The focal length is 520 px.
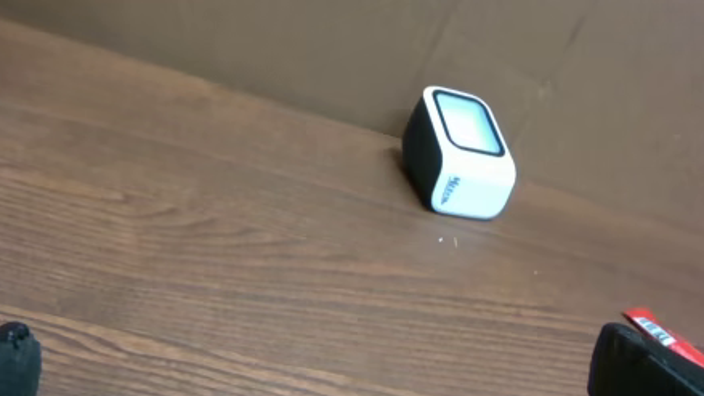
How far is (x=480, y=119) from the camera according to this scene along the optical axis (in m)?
0.556

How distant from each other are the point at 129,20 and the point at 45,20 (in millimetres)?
96

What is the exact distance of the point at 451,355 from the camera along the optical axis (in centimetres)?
36.6

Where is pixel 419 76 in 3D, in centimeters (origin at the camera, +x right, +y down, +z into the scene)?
(7.8, -14.4, 61.6)

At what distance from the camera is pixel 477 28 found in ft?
1.935

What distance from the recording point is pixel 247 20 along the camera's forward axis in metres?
0.569

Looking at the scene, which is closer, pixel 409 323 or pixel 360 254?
pixel 409 323

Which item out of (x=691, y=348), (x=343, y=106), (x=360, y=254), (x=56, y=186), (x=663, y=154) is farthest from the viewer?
(x=663, y=154)

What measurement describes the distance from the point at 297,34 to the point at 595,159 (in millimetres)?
415

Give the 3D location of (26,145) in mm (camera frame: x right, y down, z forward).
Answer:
(-248, -40, 374)

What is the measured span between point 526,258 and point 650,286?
14.9 centimetres

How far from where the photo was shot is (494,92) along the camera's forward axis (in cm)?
63.5

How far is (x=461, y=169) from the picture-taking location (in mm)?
504

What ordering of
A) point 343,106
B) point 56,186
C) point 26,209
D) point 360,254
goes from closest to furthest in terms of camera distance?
point 26,209 < point 56,186 < point 360,254 < point 343,106

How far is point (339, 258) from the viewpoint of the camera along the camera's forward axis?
40.6cm

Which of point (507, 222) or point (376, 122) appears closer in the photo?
point (507, 222)

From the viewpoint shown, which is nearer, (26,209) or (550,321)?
(26,209)

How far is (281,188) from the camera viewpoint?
0.457 m

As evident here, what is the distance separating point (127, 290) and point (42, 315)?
47 mm

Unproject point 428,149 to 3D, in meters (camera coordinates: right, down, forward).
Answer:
(0.076, -0.048, 0.526)

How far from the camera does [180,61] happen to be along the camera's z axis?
590 millimetres

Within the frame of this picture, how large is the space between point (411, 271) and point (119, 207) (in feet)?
0.749

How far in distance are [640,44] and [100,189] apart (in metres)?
0.596
